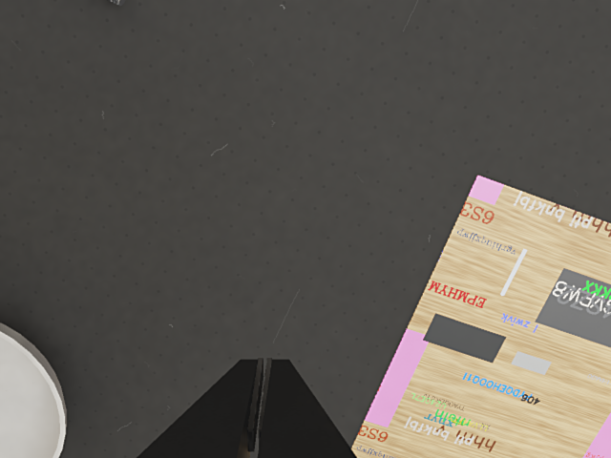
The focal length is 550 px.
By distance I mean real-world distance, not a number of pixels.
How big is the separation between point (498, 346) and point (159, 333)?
210mm

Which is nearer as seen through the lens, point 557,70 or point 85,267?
point 557,70

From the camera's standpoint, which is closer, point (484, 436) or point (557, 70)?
point (557, 70)

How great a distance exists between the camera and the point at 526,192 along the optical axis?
31.3 cm

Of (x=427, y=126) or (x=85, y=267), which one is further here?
(x=85, y=267)

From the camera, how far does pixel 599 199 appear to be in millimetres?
315

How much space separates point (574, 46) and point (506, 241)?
0.363 feet

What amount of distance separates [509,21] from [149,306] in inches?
10.14

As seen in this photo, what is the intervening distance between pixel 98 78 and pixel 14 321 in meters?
0.16

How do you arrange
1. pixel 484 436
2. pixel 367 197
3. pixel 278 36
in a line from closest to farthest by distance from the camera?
pixel 278 36
pixel 367 197
pixel 484 436

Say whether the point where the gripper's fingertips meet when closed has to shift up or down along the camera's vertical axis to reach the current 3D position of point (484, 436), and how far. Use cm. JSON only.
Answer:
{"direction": "down", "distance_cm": 10.2}

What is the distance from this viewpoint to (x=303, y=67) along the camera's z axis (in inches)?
11.53

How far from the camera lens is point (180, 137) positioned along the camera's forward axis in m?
0.30

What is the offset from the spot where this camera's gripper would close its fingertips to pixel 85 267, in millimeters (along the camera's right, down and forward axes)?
(-120, -12, 189)

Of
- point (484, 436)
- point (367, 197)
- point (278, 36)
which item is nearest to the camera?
point (278, 36)

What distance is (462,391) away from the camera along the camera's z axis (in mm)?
352

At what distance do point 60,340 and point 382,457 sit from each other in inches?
8.69

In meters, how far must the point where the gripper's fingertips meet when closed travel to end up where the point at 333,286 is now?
0.20

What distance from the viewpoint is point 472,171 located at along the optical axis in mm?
310

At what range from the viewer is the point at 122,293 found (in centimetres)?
33.3

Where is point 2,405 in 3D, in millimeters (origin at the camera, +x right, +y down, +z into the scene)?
(-193, 112, 352)

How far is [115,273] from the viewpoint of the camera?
12.95 inches

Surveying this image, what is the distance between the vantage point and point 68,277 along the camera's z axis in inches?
12.98

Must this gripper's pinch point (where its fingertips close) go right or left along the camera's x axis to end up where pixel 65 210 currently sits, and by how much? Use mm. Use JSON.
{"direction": "left", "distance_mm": 128}

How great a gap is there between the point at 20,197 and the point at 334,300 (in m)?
0.19

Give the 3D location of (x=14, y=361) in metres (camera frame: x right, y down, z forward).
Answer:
(-0.180, 0.082, 0.343)

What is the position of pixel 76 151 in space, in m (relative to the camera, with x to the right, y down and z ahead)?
(-0.127, -0.043, 0.307)
